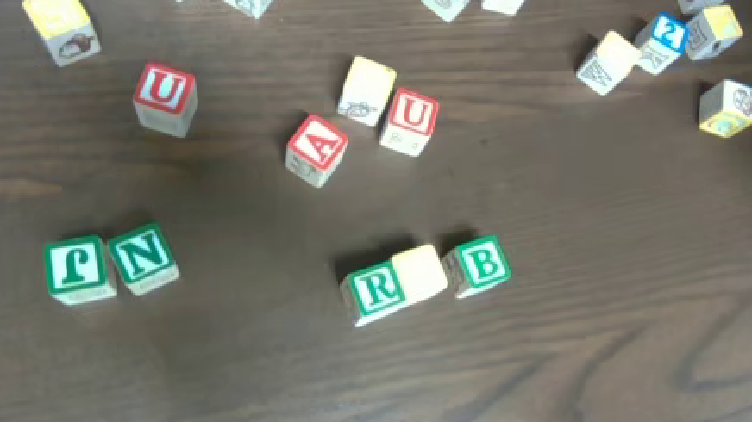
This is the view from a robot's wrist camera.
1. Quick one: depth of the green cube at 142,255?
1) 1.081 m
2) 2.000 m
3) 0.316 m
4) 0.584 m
3
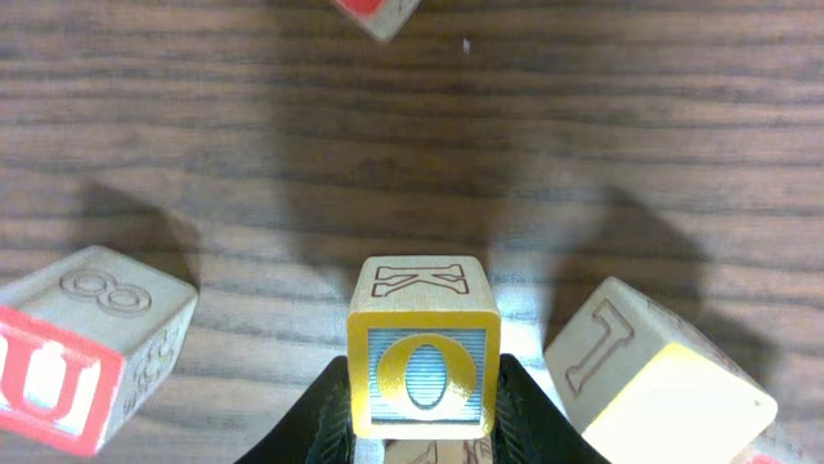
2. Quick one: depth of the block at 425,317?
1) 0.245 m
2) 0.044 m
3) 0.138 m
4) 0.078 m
4
